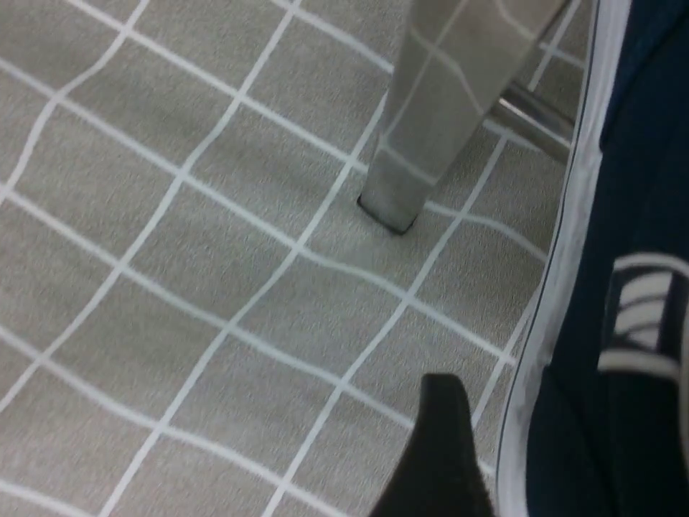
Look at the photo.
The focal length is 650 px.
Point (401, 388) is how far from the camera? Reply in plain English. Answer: Seen from the camera, point (401, 388) lies at a depth of 235 millimeters.
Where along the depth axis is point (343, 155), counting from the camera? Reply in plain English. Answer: Seen from the camera, point (343, 155) lies at a depth of 249 millimeters.
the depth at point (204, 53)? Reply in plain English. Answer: The distance between the lens and point (204, 53) is 251 millimeters.
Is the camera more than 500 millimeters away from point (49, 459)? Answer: no
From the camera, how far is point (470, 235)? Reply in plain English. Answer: In this image, the depth of point (470, 235) is roughly 243 millimeters.
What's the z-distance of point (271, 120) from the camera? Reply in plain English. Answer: The distance between the lens and point (271, 120) is 249 millimeters.
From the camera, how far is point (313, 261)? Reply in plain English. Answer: The depth at point (313, 261) is 241 millimeters.
